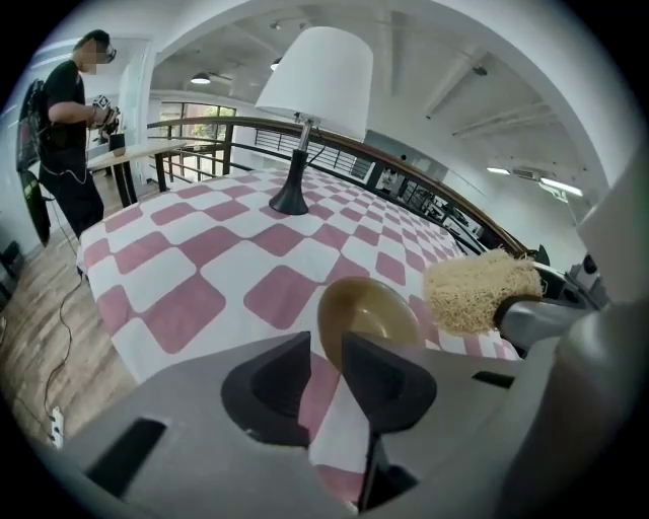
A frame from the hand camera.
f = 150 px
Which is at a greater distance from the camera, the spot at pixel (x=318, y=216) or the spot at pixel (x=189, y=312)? the spot at pixel (x=318, y=216)
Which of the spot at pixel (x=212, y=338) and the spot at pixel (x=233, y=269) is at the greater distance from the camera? the spot at pixel (x=233, y=269)
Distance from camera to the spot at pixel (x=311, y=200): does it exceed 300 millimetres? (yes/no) yes
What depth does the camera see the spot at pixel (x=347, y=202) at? 532 millimetres
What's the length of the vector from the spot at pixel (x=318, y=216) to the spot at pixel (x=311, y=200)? 102 millimetres
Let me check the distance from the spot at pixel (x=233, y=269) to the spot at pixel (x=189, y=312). 76 millimetres
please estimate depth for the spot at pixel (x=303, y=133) 257 millimetres
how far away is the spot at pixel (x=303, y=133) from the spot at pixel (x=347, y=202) 307 millimetres
